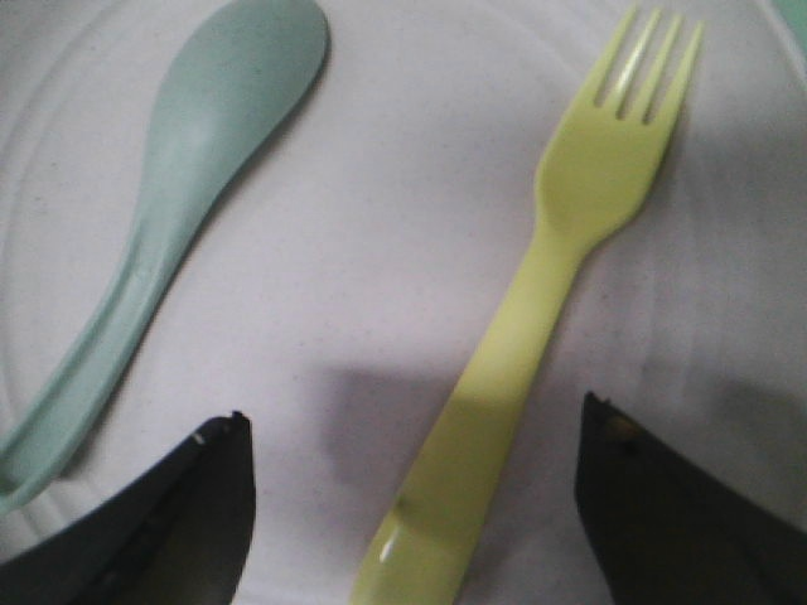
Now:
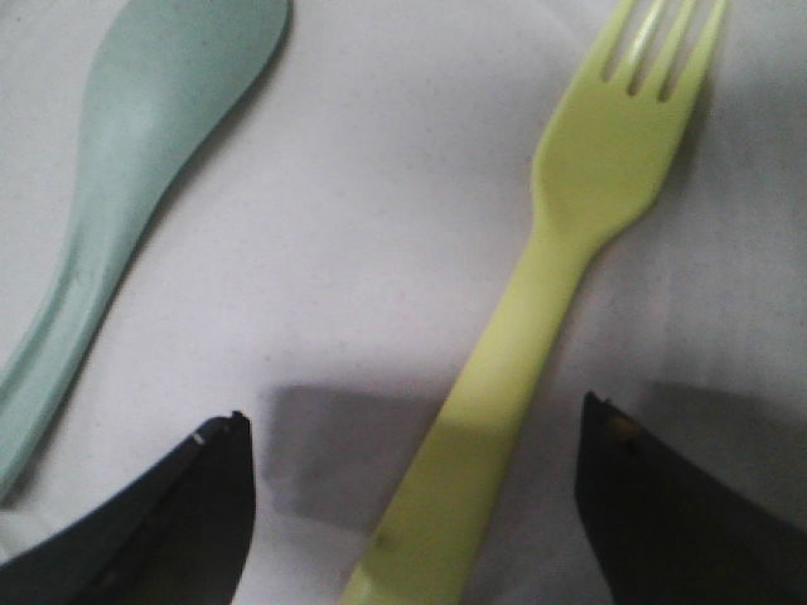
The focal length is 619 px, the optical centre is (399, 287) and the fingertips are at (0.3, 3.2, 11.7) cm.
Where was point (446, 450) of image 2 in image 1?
[458, 424]
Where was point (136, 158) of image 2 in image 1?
[194, 167]
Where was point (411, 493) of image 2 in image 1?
[428, 463]
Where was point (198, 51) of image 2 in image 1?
[252, 77]
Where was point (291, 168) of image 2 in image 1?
[326, 178]
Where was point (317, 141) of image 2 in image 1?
[349, 156]
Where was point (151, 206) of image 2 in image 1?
[205, 209]
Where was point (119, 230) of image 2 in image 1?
[176, 230]
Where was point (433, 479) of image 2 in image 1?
[447, 452]
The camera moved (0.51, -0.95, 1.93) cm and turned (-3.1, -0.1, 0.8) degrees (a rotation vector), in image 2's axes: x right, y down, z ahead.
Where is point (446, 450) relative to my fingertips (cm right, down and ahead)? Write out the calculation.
In image 1: (458, 424)
Lens distortion: small
With the camera's turn undone = (458, 424) rotated by (3.1, 0.1, -0.8) degrees = (460, 388)
Disparity in y = 388 − 450 = -62 px
Pixels from centre = 388 − 287 = 101 px
Depth = (focal length × move down − pixels from centre × move ahead) / disparity = (619 × (-0.95) − 101 × 1.93) / (-62) = (-588.05 − 194.93) / (-62) = -782.98 / (-62) = 12.6 cm
Right of the camera = (x − centre x) × depth / focal length = (446 − 399) × 12.6 / 619 = 1.0 cm
Down from the camera = (y − centre y) × depth / focal length = (450 − 287) × 12.6 / 619 = 3.3 cm
Offset = (right, down, depth) − fingertips = (1.0, 3.3, 12.6) − (0.3, 3.2, 11.7) = (0.7, 0.1, 0.9) cm
Between the fingers? maybe
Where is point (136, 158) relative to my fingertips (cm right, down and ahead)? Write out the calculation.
In image 1: (194, 167)
Lens distortion: small
With the camera's turn undone = (194, 167) rotated by (3.1, 0.1, -0.8) degrees = (191, 135)
Disparity in x = 191 − 136 = 55 px
Pixels from centre = 191 − 399 = -208 px
Depth = (focal length × move right − pixels from centre × move ahead) / disparity = (619 × 0.51 − (-208) × 1.93) / 55 = (315.69 − (-401.44)) / 55 = 717.13 / 55 = 13.0 cm
Right of the camera = (x − centre x) × depth / focal length = (136 − 399) × 13.0 / 619 = -5.5 cm
Down from the camera = (y − centre y) × depth / focal length = (158 − 287) × 13.0 / 619 = -2.7 cm
Offset = (right, down, depth) − fingertips = (-5.5, -2.7, 13.0) − (0.3, 3.2, 11.7) = (-5.8, -5.9, 1.3) cm
Between the fingers? no
